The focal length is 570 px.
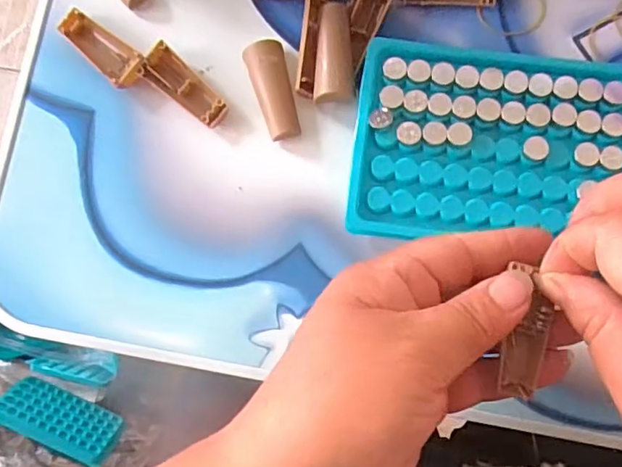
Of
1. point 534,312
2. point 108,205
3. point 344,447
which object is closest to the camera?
point 344,447

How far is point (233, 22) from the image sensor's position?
30.3 cm

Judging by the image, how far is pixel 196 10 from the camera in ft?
1.002

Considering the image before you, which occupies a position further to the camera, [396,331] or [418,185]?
[418,185]

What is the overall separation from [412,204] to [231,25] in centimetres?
13.7

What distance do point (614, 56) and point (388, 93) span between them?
4.87 inches

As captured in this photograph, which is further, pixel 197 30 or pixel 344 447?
pixel 197 30

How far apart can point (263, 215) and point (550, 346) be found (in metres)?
0.144

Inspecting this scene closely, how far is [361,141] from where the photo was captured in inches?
10.61

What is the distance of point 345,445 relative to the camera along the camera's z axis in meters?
0.168

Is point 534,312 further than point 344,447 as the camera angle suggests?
Yes

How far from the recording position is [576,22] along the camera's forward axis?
293 mm

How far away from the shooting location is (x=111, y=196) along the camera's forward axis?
11.48 inches

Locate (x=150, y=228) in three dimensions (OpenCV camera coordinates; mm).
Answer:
(-82, -2, 288)

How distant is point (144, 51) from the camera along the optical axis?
0.292 m

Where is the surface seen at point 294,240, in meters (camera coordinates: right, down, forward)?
(-0.008, 0.003, 0.282)

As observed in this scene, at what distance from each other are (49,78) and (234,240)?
0.133m

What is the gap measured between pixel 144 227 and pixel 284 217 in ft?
0.235

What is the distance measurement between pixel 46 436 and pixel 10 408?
49 mm

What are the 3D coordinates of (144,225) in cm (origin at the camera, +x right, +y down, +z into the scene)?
(-8.5, -0.4, 28.8)

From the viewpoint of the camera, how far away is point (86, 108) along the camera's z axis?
299 mm

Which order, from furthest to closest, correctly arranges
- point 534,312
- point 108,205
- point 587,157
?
point 108,205 → point 587,157 → point 534,312

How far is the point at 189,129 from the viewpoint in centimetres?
29.5
